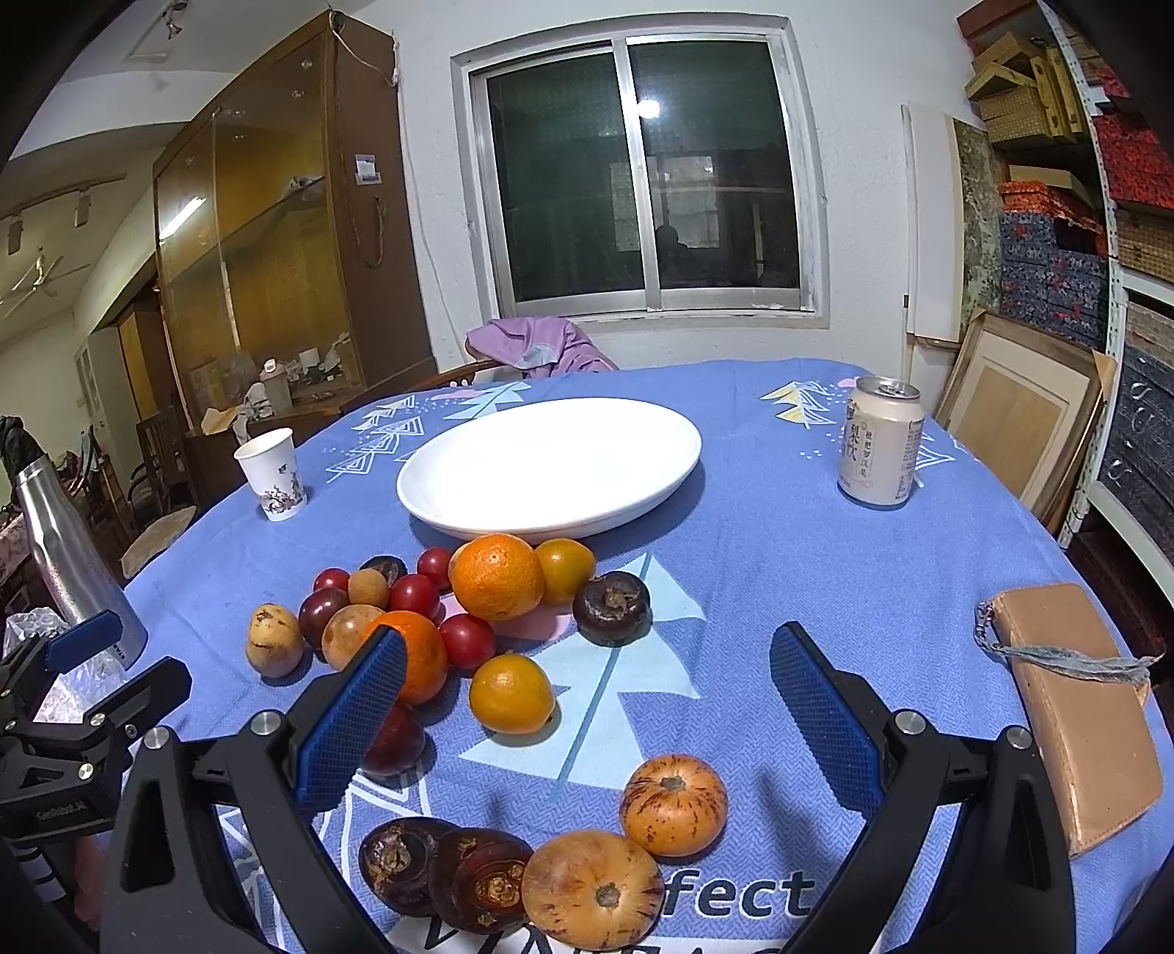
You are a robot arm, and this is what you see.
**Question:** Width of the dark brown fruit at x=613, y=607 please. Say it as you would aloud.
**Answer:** Four centimetres.

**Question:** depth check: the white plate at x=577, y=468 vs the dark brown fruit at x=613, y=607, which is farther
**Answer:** The white plate.

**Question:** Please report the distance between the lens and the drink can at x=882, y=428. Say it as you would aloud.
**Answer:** Twenty-seven centimetres.

